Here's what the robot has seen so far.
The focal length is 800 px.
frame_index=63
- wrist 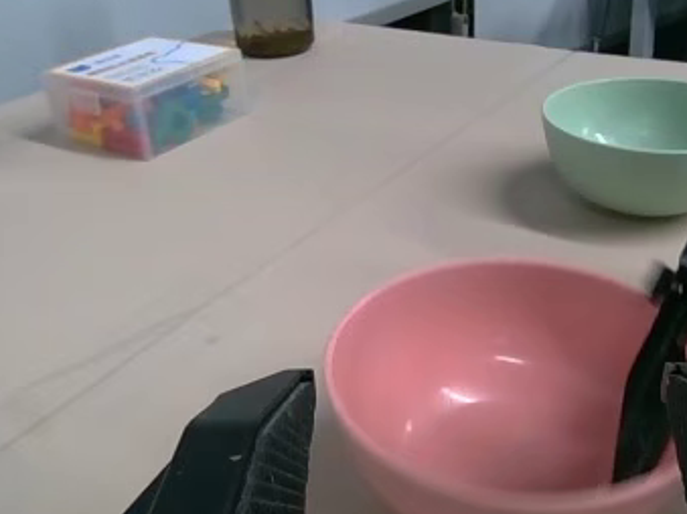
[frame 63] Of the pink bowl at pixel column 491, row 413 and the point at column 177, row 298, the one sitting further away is the point at column 177, row 298.
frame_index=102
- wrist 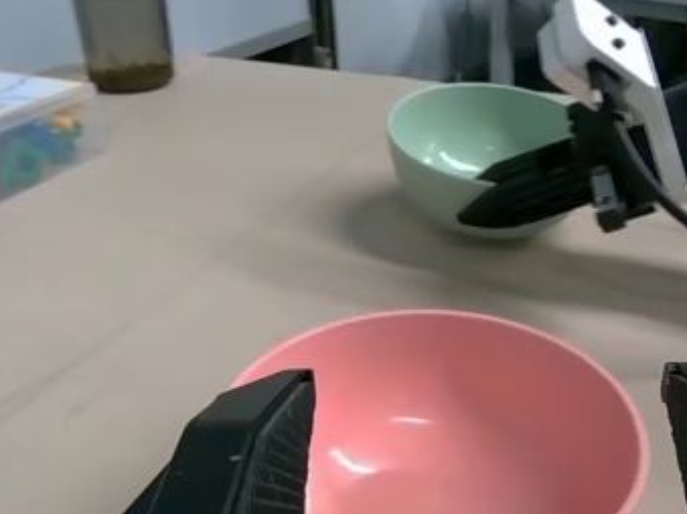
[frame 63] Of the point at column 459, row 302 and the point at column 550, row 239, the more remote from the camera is the point at column 550, row 239.
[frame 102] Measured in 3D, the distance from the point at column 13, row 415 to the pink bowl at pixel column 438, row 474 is 191mm.
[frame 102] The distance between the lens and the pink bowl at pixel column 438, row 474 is 294mm.
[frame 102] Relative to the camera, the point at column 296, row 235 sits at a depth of 503mm.
